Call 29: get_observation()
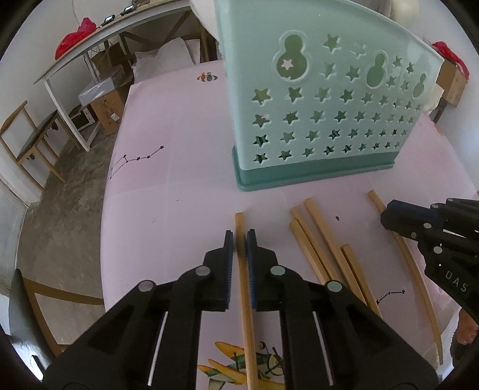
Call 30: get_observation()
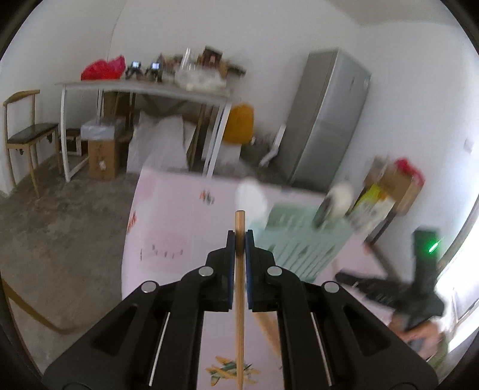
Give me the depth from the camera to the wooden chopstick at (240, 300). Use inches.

4

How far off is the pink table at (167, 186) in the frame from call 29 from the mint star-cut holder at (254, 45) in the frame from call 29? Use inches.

5

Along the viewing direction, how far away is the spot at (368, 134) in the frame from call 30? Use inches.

64

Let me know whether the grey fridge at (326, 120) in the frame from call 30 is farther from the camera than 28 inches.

Yep

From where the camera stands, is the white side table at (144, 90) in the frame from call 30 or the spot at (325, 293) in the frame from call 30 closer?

spot at (325, 293) in the frame from call 30

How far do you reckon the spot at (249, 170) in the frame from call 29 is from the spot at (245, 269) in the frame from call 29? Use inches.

3

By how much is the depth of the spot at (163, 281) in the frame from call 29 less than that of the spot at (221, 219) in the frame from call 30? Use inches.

12

